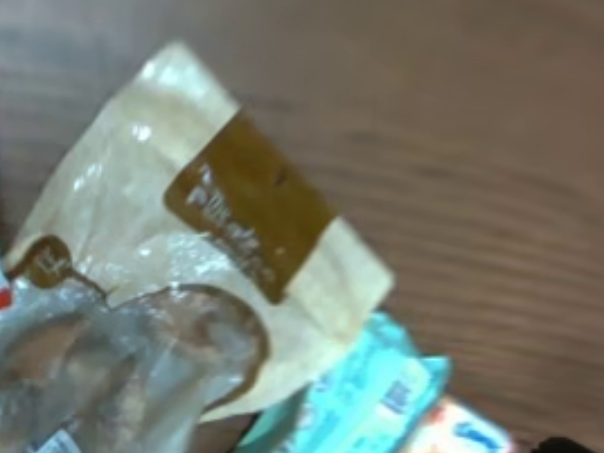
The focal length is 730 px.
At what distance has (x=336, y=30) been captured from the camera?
0.350m

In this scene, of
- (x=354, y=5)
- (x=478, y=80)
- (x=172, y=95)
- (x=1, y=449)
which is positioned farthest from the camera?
(x=478, y=80)

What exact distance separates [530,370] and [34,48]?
30.5 centimetres

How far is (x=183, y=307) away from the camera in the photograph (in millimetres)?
309

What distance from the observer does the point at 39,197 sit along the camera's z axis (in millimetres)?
307

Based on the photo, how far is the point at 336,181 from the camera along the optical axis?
0.361m

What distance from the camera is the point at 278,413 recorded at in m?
0.347

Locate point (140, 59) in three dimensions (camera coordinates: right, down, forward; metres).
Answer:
(-0.072, -0.074, 0.316)

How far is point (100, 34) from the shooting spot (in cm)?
30.8

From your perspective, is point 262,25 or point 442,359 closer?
point 262,25

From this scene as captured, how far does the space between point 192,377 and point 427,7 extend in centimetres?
20.9

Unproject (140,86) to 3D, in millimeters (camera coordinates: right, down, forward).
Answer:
(-72, -62, 316)

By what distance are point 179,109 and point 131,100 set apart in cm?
2.2

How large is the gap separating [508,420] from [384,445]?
0.089m

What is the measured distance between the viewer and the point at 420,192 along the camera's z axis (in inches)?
14.93

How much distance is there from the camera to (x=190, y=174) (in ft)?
1.029

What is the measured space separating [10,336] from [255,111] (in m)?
0.150

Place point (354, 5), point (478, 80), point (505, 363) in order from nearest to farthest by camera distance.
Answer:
point (354, 5)
point (478, 80)
point (505, 363)

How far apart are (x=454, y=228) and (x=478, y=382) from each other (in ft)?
0.277

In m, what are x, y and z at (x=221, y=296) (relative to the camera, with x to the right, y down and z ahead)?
(-0.035, 0.030, 0.311)

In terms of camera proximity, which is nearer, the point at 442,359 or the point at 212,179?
the point at 212,179

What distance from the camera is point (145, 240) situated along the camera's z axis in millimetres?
303

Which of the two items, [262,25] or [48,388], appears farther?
[262,25]
